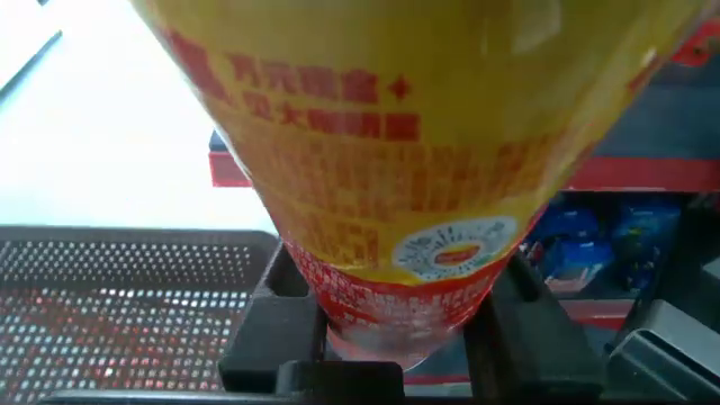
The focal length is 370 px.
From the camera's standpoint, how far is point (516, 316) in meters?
0.074

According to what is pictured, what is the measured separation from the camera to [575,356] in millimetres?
66

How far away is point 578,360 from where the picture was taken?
65 millimetres

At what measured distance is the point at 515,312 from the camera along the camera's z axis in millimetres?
75
